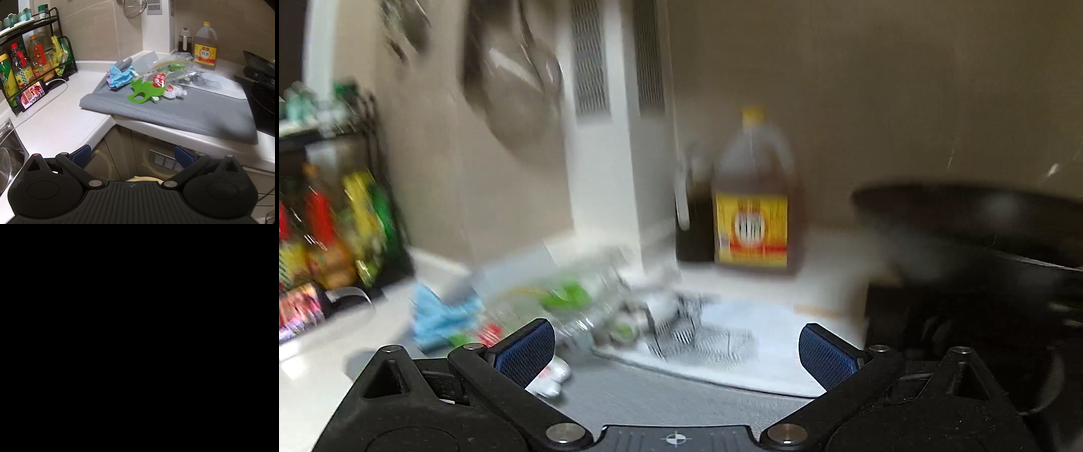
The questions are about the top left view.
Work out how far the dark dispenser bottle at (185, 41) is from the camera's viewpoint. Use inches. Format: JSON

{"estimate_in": 20.6}

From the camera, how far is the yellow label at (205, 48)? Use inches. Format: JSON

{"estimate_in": 19.6}

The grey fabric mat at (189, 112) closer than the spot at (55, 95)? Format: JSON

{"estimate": true}

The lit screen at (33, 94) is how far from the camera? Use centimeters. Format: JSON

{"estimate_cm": 42.8}

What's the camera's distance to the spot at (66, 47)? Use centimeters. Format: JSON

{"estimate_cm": 53.0}

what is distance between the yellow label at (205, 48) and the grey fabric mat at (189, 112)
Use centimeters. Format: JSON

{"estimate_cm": 43.4}

